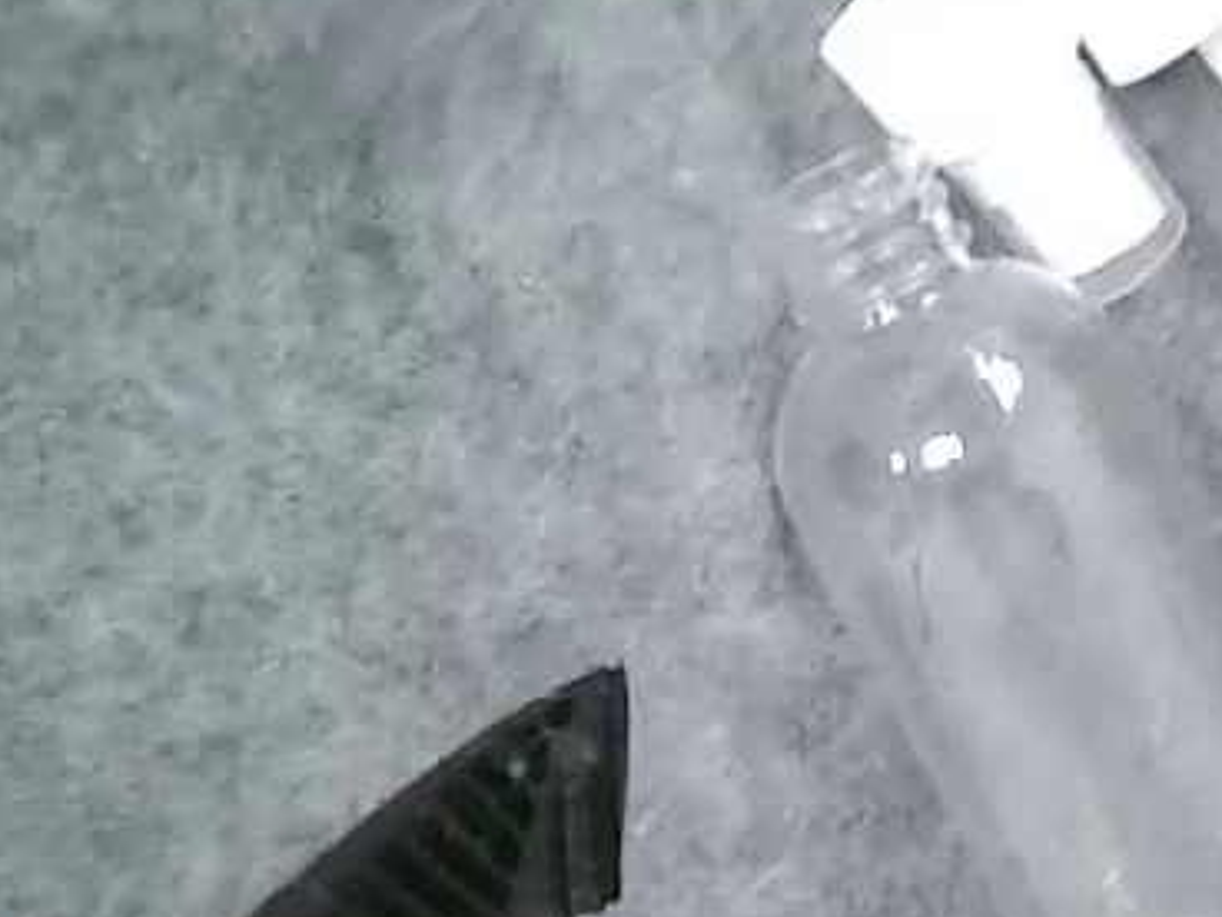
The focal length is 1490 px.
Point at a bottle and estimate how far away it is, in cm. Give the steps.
Position in the image: (991, 500)
Opposite edges: (888, 690), (1200, 534)
Span in pixels = sqrt((1200 - 888)^2 + (690 - 534)^2) = 349 px
Physical span: about 4.7 cm
Distance from the camera = focal length * physical span / span in pixels = 1490 * 4.7 / 349 = 20.1 cm
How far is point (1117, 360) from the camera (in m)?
0.191
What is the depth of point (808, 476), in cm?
19.0
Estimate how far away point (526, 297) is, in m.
0.179
